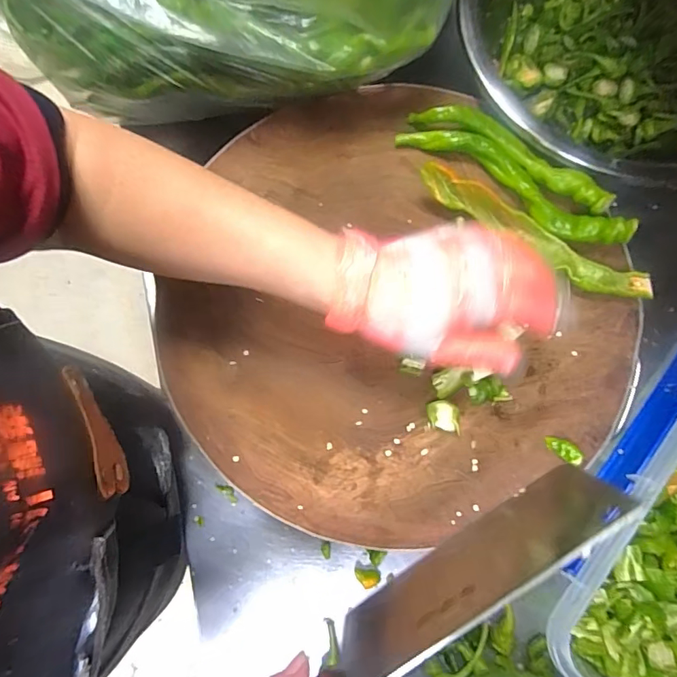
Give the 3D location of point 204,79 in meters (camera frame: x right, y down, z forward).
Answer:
(-0.120, -0.231, 0.424)

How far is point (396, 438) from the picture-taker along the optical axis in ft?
1.289

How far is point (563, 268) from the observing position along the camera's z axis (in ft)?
1.331

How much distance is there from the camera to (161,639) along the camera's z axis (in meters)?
1.206

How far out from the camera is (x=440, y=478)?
0.385 metres

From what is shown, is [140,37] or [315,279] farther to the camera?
[140,37]

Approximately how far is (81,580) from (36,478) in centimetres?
5.6

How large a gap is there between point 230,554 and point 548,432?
1.036 ft

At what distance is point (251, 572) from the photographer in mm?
455

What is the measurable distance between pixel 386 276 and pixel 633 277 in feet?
0.804

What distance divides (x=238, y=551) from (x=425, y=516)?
0.197 meters

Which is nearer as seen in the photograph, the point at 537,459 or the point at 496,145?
the point at 537,459

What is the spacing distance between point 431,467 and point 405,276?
172 mm

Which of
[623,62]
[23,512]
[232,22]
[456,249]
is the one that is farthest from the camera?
[623,62]

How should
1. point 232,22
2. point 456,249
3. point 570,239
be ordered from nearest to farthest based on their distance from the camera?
point 456,249 → point 232,22 → point 570,239

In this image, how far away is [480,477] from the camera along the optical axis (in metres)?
0.384

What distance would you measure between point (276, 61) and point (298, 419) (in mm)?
286

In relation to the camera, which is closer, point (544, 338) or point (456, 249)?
point (456, 249)

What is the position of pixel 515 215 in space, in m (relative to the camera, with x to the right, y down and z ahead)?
(0.153, -0.106, 0.409)

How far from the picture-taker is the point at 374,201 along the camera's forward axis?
1.443ft

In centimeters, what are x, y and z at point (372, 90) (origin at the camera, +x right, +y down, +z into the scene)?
(3.3, -24.3, 46.3)

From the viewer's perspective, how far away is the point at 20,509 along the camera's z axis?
17.4 cm

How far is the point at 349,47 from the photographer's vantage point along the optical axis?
37.9 centimetres
